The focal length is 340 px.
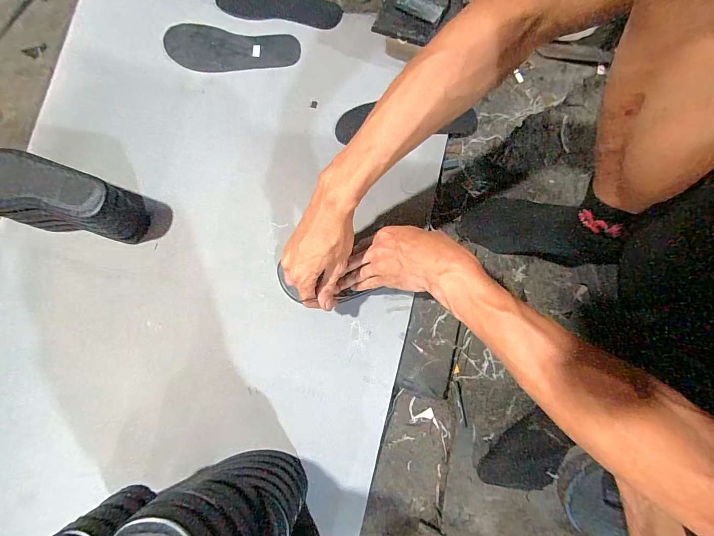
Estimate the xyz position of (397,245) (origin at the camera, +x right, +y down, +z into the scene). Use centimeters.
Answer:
(4.8, -2.7, 39.9)

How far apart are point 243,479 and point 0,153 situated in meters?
0.567

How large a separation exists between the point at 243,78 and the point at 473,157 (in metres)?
0.442

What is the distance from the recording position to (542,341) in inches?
11.43

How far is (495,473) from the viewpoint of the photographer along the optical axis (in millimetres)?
485

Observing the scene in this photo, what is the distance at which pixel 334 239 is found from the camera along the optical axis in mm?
379

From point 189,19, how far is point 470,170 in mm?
591

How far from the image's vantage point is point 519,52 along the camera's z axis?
313 millimetres

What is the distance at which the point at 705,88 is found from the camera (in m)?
0.160

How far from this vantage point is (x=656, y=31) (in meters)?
0.168

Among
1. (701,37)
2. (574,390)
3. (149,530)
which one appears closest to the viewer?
(701,37)

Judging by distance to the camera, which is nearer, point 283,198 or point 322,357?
point 322,357

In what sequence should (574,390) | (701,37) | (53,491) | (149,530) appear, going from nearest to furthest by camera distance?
(701,37) → (574,390) → (149,530) → (53,491)

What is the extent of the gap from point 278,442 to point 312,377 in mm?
113

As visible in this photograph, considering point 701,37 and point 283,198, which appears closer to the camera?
point 701,37

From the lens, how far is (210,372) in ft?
1.722

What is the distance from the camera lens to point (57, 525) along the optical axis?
47.1 centimetres

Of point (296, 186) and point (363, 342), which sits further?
point (296, 186)

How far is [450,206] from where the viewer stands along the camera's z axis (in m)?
0.561

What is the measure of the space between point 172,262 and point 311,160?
0.287 meters

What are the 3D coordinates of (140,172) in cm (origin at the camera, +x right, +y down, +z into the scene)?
(-38.4, -17.0, 59.6)

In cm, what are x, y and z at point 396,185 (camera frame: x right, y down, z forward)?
(6.4, -13.6, 55.2)

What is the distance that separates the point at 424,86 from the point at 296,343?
374 mm
